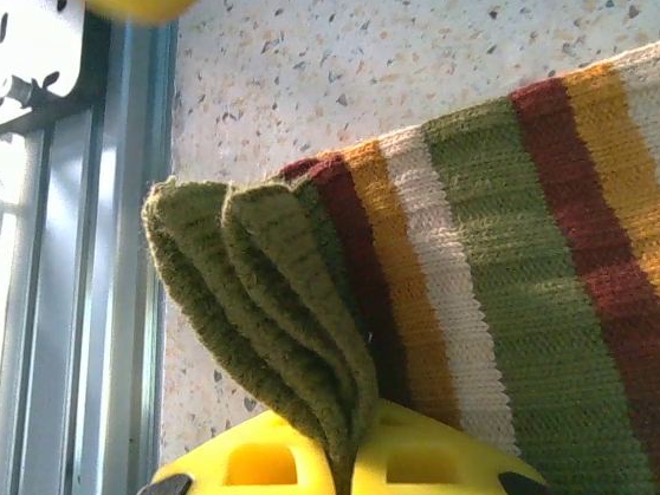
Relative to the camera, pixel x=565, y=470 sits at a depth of 74 mm.
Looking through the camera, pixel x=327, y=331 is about 75 mm away.
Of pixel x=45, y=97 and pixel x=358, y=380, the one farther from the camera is pixel x=45, y=97.
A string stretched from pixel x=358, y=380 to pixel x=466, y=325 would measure 24 mm.
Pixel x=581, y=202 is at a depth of 81 mm.
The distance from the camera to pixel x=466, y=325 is 86 mm.
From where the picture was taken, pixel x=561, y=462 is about 75 mm away.
